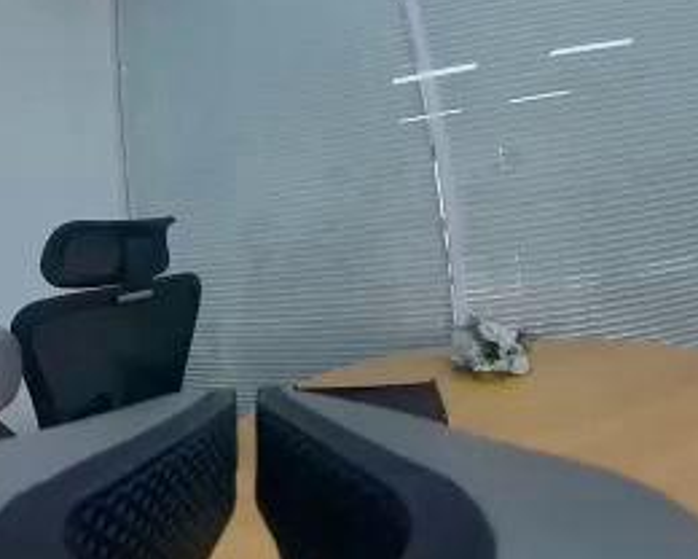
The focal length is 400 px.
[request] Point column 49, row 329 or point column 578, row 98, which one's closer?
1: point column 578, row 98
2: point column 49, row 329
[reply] 2
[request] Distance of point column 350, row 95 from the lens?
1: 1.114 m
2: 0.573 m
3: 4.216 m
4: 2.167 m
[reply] 1
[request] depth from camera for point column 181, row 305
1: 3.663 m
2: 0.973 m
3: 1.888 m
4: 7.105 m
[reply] 2
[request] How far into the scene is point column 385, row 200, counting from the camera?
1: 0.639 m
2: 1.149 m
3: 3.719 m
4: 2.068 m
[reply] 2
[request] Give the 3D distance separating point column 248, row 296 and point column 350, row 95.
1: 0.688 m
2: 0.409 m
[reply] 1
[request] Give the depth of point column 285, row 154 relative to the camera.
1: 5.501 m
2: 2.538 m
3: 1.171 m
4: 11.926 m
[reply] 3
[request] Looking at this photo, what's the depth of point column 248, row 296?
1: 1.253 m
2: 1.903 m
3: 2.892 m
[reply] 1
